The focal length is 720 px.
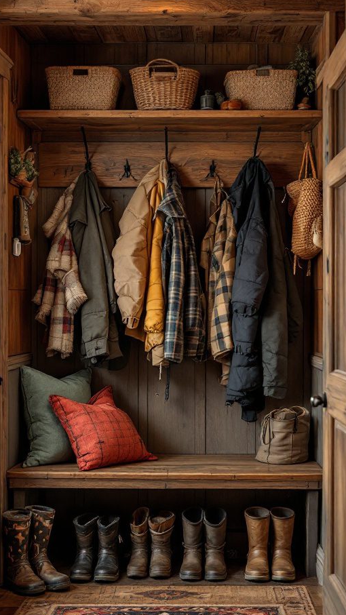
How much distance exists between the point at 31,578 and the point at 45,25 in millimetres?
2638

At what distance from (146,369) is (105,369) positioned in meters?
0.23

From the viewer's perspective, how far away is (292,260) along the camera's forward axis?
3.91m

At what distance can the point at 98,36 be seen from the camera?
12.7 ft

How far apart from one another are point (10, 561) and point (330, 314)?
1.82 m

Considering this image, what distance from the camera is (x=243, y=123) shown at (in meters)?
3.78

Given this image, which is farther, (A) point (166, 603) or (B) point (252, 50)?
(B) point (252, 50)

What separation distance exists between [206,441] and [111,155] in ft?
5.44

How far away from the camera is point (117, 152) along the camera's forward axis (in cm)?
399

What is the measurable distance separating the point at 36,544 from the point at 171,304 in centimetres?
132

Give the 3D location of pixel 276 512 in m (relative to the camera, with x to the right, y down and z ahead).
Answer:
(0.52, 1.04, 3.63)

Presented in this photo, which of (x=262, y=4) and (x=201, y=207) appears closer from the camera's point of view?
(x=262, y=4)

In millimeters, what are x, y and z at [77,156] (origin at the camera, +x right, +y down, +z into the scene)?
(-531, -836, 3994)

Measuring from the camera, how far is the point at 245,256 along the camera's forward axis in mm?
3556

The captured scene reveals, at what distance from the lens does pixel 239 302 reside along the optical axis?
11.6ft

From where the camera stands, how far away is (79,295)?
3.70m

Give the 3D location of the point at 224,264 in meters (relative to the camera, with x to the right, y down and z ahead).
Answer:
(0.26, -0.22, 3.69)

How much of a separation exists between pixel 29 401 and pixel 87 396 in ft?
1.04

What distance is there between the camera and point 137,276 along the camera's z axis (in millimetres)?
3669

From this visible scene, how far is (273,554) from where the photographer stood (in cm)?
350
